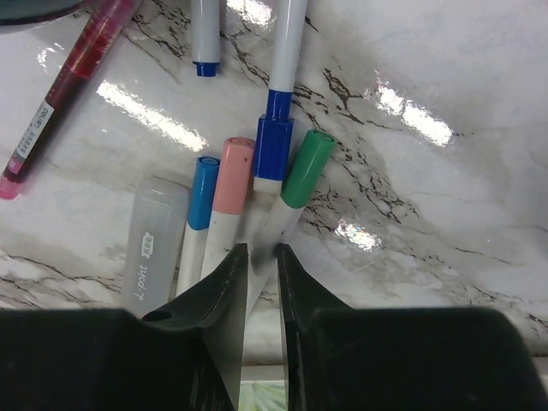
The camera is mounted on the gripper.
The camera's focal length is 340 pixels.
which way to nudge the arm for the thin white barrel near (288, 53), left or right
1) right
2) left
1) right
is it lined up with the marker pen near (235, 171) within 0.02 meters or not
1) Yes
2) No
2) No
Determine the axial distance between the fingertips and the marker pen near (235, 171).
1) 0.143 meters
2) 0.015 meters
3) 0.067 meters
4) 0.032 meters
2) 0.015 meters
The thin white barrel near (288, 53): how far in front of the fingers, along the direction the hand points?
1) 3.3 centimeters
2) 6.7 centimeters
1) 3.3 centimeters
